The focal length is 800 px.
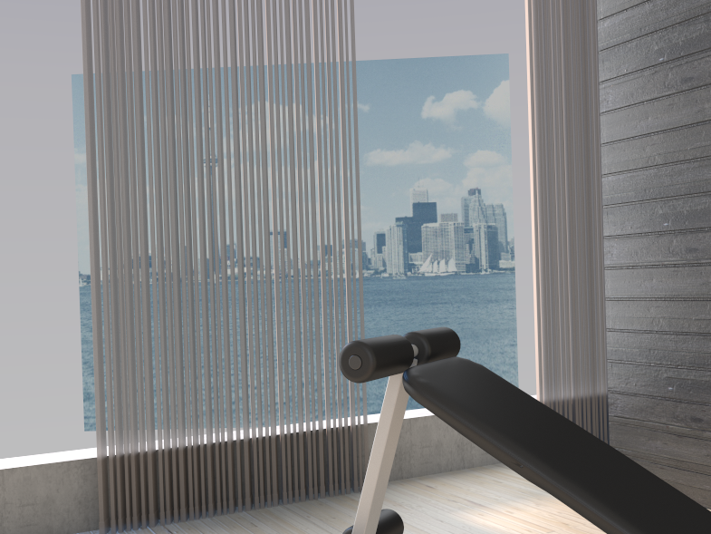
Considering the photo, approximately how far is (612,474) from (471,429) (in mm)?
289

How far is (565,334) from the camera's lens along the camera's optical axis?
3883mm

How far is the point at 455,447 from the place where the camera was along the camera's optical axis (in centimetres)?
362

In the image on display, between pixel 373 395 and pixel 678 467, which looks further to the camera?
pixel 373 395

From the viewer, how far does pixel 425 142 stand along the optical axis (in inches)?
1286

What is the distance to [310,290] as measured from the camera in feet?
10.5

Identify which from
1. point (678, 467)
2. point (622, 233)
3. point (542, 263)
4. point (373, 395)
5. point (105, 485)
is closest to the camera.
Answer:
point (105, 485)

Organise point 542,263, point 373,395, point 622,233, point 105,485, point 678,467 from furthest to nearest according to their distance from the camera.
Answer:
point 373,395, point 542,263, point 622,233, point 678,467, point 105,485

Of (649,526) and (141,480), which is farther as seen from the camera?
(141,480)

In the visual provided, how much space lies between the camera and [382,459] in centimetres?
172

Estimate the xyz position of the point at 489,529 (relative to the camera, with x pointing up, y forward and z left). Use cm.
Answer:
(-90, 275, -46)

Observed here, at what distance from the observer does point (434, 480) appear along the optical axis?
345 cm

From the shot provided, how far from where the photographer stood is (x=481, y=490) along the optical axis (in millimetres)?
3272

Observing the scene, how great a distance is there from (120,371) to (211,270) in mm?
494

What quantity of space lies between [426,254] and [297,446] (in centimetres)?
2952

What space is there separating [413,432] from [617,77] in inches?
66.6

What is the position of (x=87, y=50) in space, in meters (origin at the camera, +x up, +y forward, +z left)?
(0.76, 2.79, 0.94)

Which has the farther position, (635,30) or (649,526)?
(635,30)

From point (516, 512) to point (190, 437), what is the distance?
1.23 meters

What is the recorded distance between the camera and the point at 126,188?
2855 millimetres

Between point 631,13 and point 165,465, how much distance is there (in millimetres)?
2482

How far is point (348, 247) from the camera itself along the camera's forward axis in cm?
328

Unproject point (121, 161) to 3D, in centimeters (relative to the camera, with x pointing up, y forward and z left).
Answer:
(37, 284, 83)
